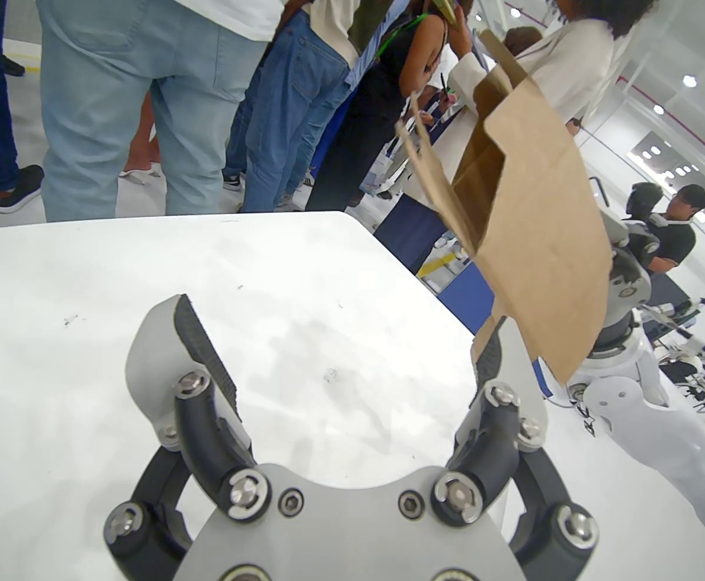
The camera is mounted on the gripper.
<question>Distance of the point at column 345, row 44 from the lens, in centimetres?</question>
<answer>Approx. 96.9 centimetres.</answer>
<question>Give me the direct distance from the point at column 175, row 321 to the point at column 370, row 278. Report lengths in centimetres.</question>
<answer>Approx. 50.0 centimetres.</answer>
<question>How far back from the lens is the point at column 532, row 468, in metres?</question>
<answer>Approx. 0.073 metres.</answer>
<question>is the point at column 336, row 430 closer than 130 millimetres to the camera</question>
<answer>No.</answer>
